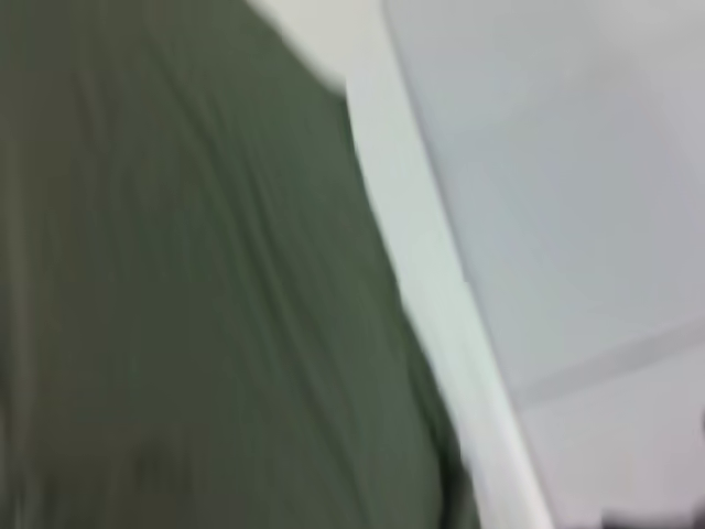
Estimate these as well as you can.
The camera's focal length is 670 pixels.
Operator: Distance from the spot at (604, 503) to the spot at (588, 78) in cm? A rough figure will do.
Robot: Going straight from the spot at (588, 78) to the spot at (604, 503) covers 58 centimetres.
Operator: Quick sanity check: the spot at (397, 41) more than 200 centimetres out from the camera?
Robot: no
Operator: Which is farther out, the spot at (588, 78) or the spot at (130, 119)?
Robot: Measured from the camera, the farther of the spot at (588, 78) and the spot at (130, 119) is the spot at (588, 78).
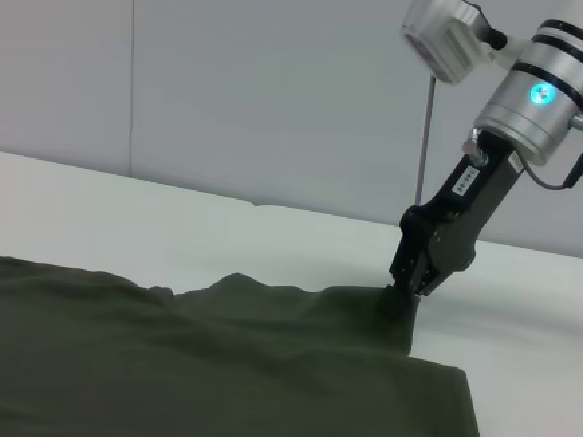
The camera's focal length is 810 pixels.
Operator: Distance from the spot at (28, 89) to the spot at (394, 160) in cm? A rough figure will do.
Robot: Going straight from the spot at (394, 160) to the spot at (28, 89) covers 50 centimetres.
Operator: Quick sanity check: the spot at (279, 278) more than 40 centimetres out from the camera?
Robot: yes
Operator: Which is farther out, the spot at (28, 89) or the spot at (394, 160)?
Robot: Measured from the camera, the farther of the spot at (28, 89) and the spot at (394, 160) is the spot at (28, 89).
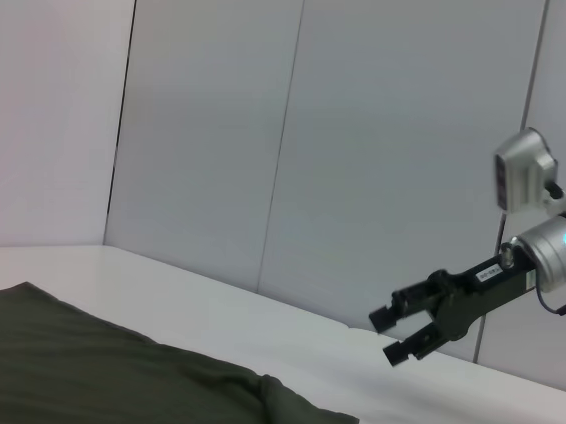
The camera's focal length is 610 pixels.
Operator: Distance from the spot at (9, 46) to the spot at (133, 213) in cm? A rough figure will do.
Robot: Going straight from the spot at (133, 213) to the spot at (9, 46) covers 37 centimetres.
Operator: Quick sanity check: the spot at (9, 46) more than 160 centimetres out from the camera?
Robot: no
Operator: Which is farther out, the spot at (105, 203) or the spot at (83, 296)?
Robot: Measured from the camera, the farther of the spot at (105, 203) and the spot at (83, 296) is the spot at (105, 203).
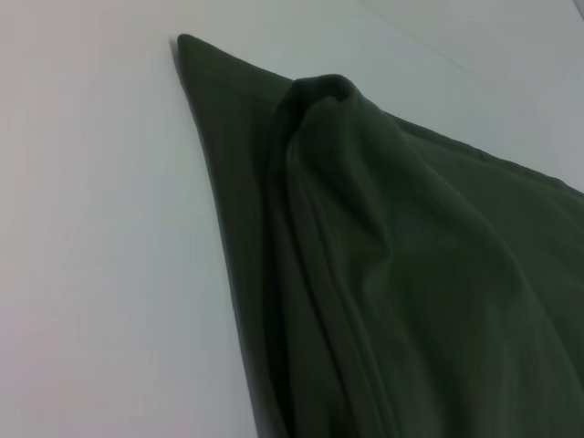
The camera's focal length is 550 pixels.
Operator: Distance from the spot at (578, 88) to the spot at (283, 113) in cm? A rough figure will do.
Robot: Going straight from the spot at (283, 113) to the spot at (578, 88) covers 63 centimetres.
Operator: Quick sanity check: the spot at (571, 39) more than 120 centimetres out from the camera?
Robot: no
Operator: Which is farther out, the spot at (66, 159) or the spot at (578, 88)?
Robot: Measured from the camera, the farther of the spot at (66, 159) and the spot at (578, 88) is the spot at (578, 88).
